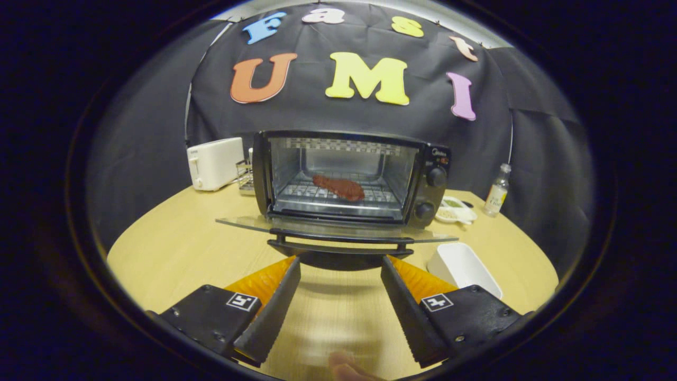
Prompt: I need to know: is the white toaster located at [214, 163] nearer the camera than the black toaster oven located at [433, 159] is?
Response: No

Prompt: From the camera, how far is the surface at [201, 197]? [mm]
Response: 392mm

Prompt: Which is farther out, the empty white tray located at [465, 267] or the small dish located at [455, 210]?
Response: The small dish

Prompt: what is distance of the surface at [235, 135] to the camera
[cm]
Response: 62.0cm

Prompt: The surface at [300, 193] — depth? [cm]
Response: 39.0cm

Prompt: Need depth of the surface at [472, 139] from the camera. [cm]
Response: 62.9cm

